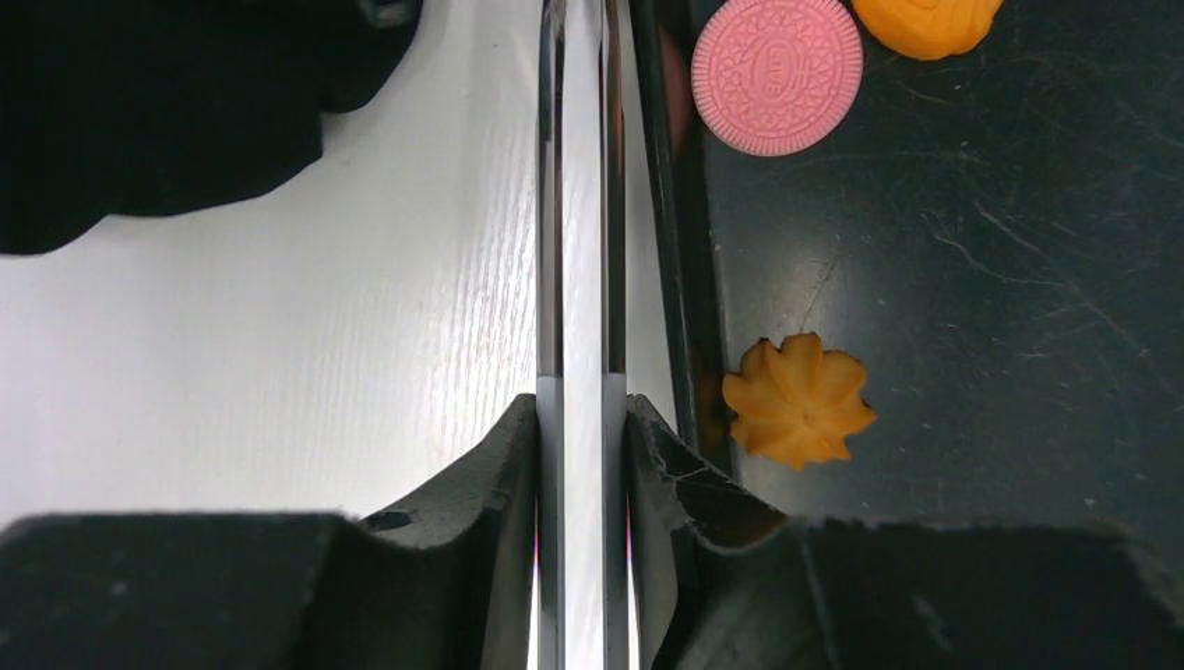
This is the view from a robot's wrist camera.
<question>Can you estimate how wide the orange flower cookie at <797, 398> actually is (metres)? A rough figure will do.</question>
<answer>0.04</answer>
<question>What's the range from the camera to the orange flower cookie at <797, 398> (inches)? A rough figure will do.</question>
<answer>7</answer>
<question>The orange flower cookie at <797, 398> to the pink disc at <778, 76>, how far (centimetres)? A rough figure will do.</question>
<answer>9</answer>
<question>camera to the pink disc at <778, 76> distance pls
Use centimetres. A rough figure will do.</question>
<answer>16</answer>
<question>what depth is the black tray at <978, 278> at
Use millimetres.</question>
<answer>172</answer>
